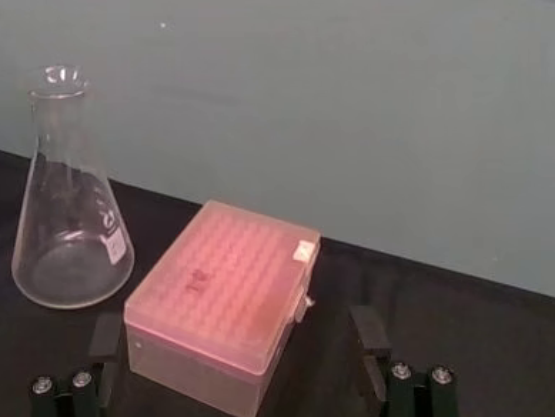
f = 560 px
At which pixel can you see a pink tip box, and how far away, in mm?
<219, 303>, 318 mm
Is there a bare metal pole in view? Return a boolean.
false
